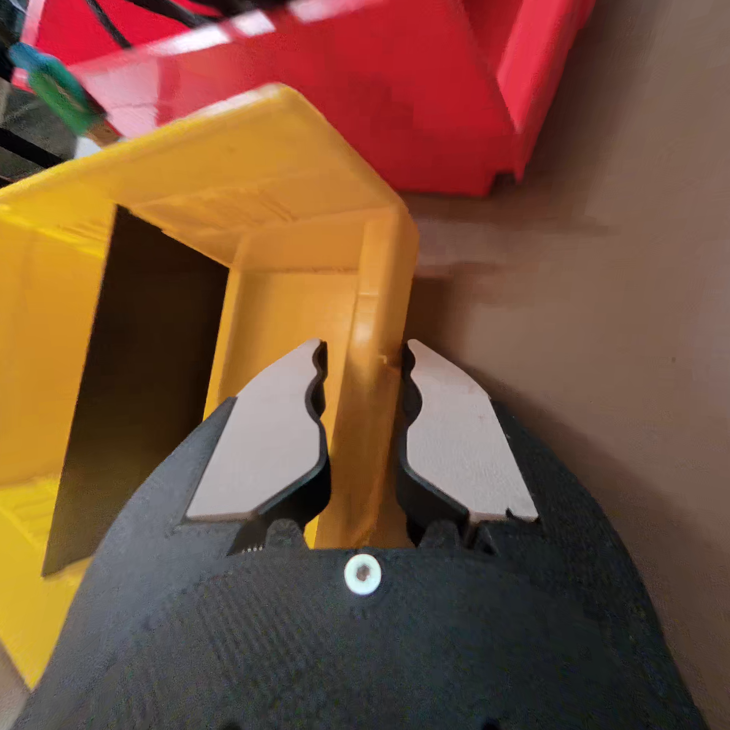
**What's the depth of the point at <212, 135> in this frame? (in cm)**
9.8 cm

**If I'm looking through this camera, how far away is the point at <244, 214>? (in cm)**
14.2 cm

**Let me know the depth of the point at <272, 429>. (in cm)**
8.2 cm

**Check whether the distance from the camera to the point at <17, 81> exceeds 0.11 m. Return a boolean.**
True

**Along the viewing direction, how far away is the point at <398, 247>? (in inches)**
4.8 in

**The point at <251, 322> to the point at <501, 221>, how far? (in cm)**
15.7 cm

